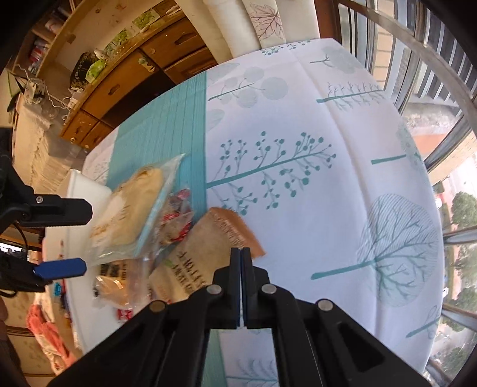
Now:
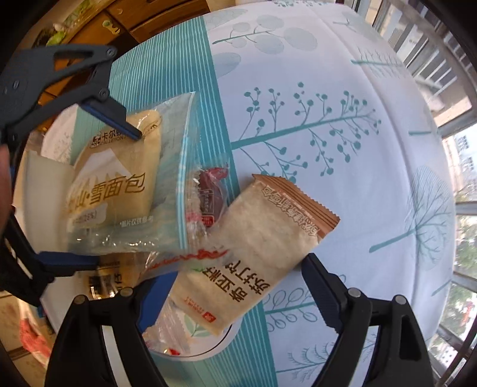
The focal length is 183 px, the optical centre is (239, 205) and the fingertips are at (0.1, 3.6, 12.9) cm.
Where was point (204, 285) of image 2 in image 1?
[171, 278]
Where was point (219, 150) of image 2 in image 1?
[199, 188]
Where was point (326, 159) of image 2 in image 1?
[273, 195]
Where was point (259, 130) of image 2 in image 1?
[226, 174]
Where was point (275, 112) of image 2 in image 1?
[239, 159]
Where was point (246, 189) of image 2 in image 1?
[203, 216]
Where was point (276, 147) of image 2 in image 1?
[235, 186]
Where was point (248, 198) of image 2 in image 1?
[203, 222]
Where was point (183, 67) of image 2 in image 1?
[186, 121]
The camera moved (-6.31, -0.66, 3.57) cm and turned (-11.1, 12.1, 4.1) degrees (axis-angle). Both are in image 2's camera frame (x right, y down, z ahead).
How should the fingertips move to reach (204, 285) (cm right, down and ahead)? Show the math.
Match in image 1: (171, 278)
Lens distortion: too large to triangulate
Depth by eye ≈ 10.3 cm
Right of the camera ≈ -2.1 cm
Down from the camera ≈ 4.9 cm
Offset = (right, down, depth) - fingertips = (-2.1, 4.9, 10.3) - (0.1, 3.6, 12.9) = (-2.2, 1.3, -2.6) cm
Is that point where the fingertips would close? maybe
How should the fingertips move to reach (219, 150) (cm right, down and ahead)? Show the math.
Match in image 1: (199, 188)
Lens distortion: small
Without the rotation = (199, 188) rotated by (11.1, -12.1, -4.1) degrees = (151, 153)
Disparity in x = 151 - 219 = -68 px
Pixels from centre = 151 - 239 = -88 px
Depth = (focal length * move right - pixels from centre * move ahead) / disparity = (183 * (-6.31) - (-88) * 3.57) / (-68) = (-1154.73 - (-314.16)) / (-68) = -840.57 / (-68) = 12.4 cm
Right of the camera = (x - centre x) * depth / focal length = (219 - 239) * 12.4 / 183 = -1.4 cm
Down from the camera = (y - centre y) * depth / focal length = (150 - 205) * 12.4 / 183 = -3.7 cm
Offset = (right, down, depth) - fingertips = (-1.4, -3.7, 12.4) - (0.1, 3.6, 12.9) = (-1.5, -7.3, -0.5) cm
Is that point where the fingertips would close? no
